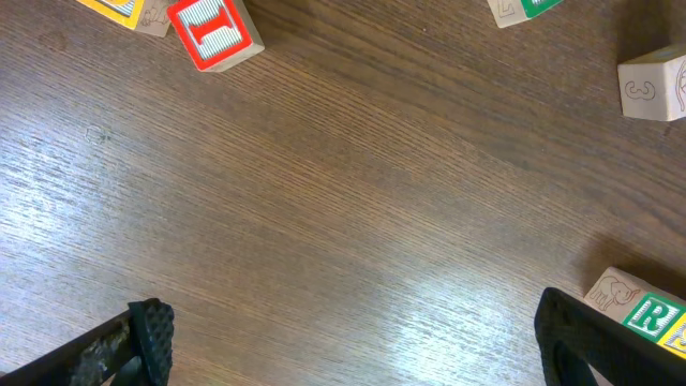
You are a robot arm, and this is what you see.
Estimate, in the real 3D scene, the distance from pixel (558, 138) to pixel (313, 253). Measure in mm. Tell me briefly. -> Between pixel (558, 138) and pixel (313, 253), the distance is 166mm.
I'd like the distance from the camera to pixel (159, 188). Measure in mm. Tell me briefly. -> Pixel (159, 188) is at a depth of 213mm.
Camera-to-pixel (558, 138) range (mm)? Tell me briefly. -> The z-distance from the camera to pixel (558, 138) is 206mm.
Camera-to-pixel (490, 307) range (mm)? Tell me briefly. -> Pixel (490, 307) is at a depth of 243mm.
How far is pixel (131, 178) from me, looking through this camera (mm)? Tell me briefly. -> The depth of pixel (131, 178) is 210mm.
